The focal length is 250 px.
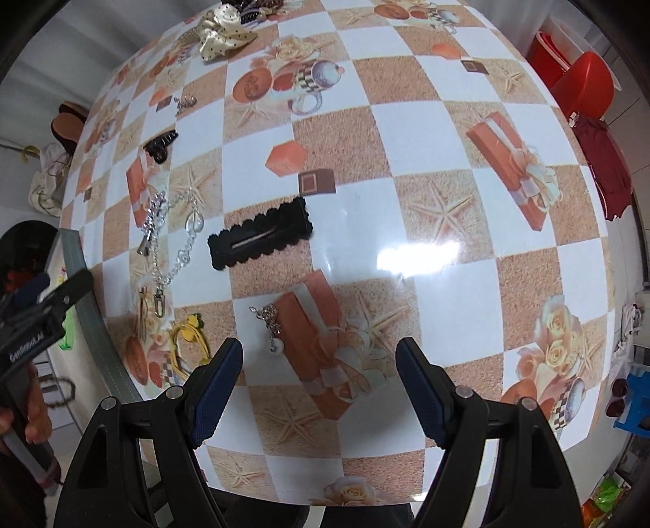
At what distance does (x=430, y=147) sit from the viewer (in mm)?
150

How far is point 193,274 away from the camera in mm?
184

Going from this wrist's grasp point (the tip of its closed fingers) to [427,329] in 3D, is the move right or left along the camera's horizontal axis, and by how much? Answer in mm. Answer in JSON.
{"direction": "right", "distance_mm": 69}

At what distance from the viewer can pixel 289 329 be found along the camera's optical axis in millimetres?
166

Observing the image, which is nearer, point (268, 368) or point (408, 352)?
point (408, 352)

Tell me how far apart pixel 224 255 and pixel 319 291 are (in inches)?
2.90

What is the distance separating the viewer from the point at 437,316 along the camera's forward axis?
0.15 metres

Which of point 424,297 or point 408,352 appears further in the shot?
point 424,297

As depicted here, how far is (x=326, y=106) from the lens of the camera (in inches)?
6.54

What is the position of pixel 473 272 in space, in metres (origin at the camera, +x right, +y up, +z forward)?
(0.102, 0.003, 0.142)

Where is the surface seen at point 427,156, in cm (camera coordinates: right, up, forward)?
(7.7, 8.5, 15.0)

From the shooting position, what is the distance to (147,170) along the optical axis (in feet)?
0.67

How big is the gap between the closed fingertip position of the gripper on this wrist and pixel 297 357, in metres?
0.04

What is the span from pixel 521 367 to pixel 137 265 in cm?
34.3

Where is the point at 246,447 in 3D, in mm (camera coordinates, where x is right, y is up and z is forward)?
(-60, -143, 169)

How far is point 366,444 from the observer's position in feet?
0.49

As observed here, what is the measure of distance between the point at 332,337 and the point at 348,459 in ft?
0.33

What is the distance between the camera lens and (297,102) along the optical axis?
17.2cm

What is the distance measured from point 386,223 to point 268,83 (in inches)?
6.80

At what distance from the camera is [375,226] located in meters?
0.16

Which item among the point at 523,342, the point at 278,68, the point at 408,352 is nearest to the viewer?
the point at 408,352

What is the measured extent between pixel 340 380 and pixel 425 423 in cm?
9.8

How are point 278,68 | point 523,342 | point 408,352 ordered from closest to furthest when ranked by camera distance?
point 408,352
point 523,342
point 278,68

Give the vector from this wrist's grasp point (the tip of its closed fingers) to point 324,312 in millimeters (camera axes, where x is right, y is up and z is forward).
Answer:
(3, 14, 33)

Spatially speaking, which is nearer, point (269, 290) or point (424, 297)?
point (424, 297)

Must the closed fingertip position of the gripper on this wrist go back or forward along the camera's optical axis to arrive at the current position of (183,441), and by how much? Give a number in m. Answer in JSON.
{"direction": "back", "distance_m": 0.081}

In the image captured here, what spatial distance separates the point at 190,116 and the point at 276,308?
21.8 cm
